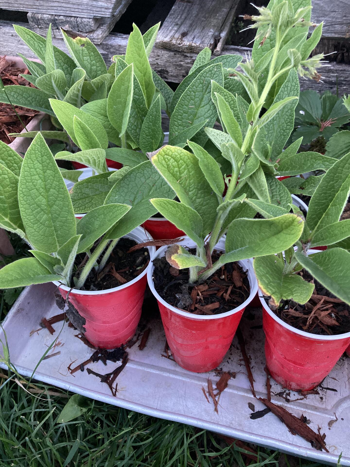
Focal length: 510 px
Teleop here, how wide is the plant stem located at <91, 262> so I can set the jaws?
7mm
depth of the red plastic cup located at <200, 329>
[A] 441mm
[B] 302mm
A
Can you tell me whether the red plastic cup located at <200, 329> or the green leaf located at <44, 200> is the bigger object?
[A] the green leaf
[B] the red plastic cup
B
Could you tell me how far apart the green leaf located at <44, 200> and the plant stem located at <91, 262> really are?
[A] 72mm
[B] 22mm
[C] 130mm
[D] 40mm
A
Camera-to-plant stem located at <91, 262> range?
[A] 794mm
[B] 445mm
B
